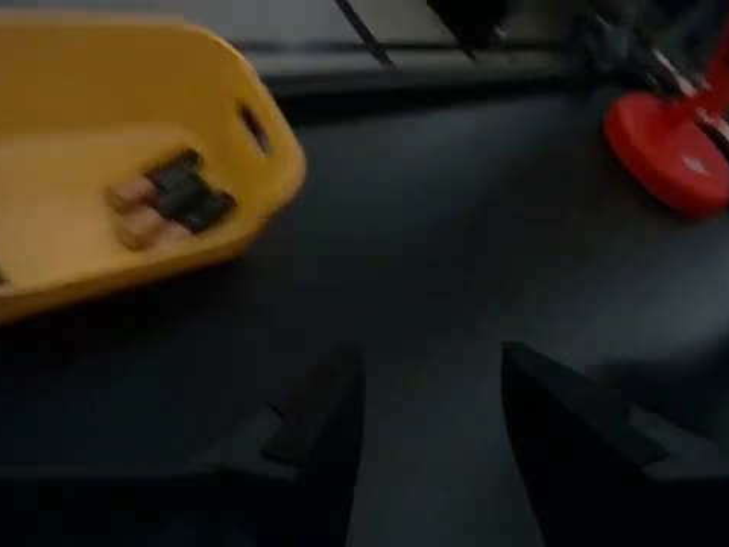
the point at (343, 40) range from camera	1.909 m
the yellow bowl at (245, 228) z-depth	0.212 m
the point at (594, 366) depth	0.310 m
